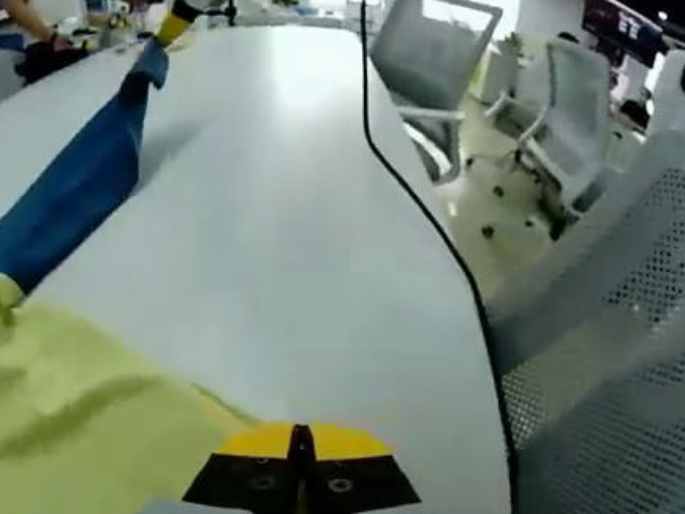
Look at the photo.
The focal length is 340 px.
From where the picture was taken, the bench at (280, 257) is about 20.5 centimeters away.
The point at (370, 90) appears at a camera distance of 51.3 centimeters.
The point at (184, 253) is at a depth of 19.6 centimeters.
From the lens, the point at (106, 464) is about 9.5 centimeters away.
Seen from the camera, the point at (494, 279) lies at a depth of 136.7 centimeters.
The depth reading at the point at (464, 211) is 171.2 centimeters.
